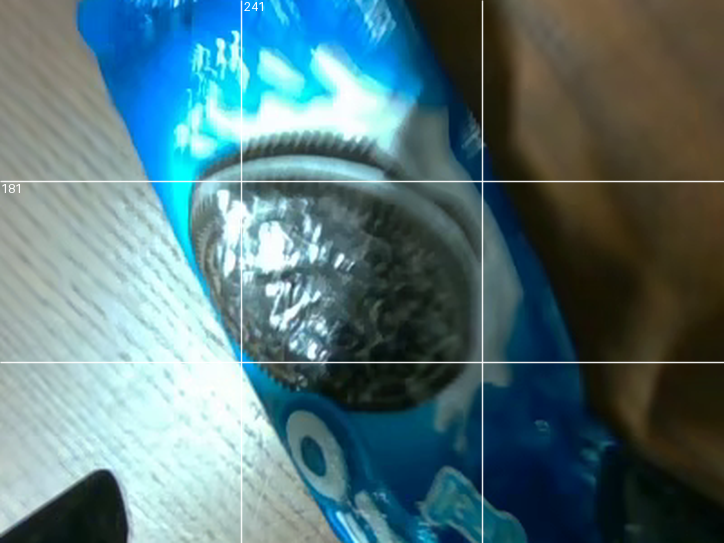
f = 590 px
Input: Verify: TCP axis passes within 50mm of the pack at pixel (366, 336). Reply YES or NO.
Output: YES
